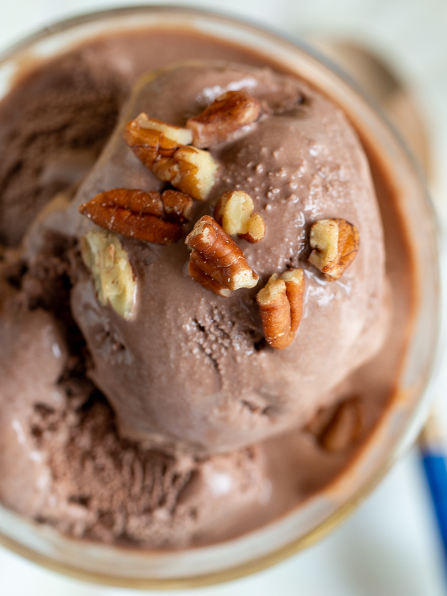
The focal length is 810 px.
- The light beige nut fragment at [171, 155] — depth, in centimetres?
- Approx. 12.1 centimetres
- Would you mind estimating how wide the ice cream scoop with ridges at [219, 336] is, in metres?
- Approx. 0.052 metres
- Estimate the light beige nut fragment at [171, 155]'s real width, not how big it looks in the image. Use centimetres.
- Approx. 0.8 centimetres
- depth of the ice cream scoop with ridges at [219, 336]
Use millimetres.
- Approx. 124 millimetres
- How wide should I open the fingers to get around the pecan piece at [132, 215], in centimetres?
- Approx. 0.7 centimetres
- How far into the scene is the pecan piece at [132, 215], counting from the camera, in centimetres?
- Approx. 12.1 centimetres
